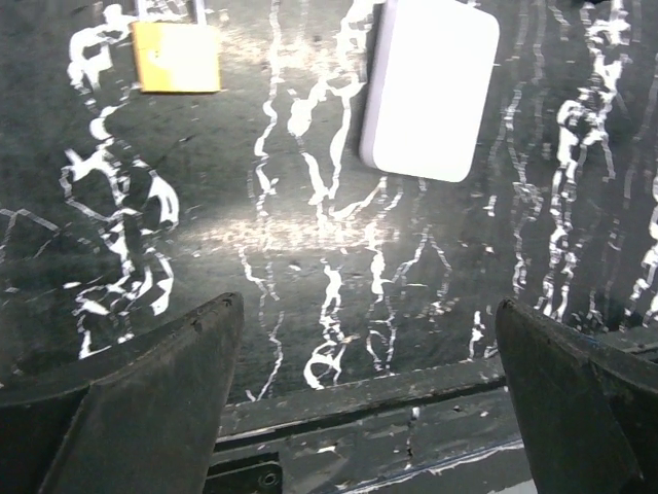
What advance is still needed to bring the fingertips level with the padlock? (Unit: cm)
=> Approximately 13.2 cm.
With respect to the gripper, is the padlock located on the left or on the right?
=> From what I can see, left.
